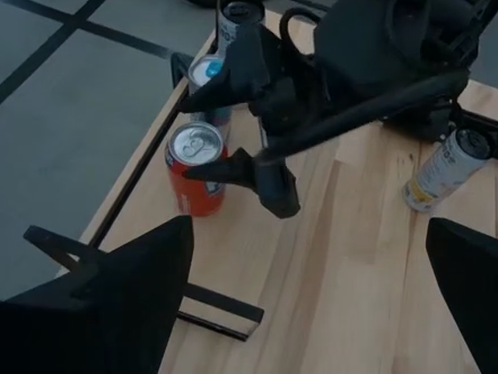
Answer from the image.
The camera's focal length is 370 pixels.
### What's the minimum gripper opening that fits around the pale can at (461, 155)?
2.0 in

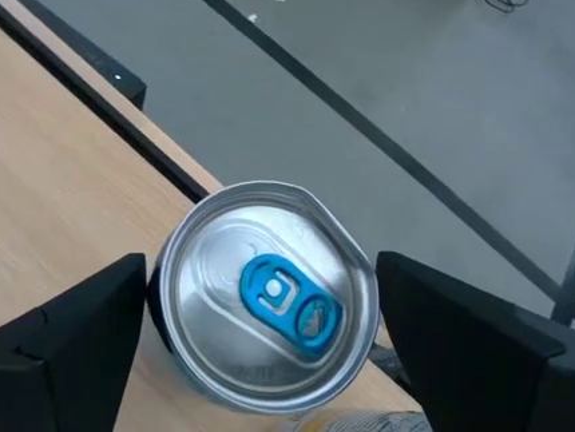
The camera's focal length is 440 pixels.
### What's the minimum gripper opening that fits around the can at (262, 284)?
2.2 in

